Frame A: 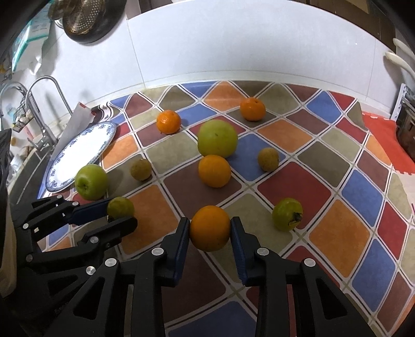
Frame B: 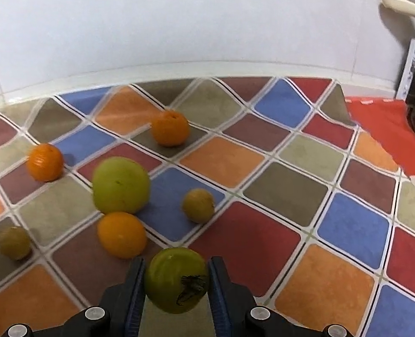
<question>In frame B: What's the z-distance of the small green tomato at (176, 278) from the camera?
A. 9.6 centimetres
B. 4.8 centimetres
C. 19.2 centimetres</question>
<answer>A</answer>
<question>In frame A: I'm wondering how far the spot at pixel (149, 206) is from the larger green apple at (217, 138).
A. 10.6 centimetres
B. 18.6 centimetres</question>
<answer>A</answer>
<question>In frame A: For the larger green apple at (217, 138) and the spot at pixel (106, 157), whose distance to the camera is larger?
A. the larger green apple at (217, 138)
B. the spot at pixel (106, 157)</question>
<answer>B</answer>
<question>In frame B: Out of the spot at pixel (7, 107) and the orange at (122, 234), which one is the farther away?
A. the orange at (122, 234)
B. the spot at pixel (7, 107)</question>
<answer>B</answer>
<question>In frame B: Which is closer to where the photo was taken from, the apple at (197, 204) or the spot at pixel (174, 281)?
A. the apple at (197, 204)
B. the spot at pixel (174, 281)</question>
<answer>B</answer>
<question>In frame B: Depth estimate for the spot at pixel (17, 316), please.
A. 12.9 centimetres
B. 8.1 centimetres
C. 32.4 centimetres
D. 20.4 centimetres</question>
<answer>A</answer>
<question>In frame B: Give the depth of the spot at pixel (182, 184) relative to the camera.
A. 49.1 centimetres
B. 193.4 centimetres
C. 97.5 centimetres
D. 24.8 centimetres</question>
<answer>D</answer>
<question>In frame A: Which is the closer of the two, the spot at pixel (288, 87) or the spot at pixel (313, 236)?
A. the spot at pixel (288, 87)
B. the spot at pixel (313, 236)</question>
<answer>B</answer>
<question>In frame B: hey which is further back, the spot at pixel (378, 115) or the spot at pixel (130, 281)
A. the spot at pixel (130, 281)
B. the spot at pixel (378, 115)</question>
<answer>B</answer>
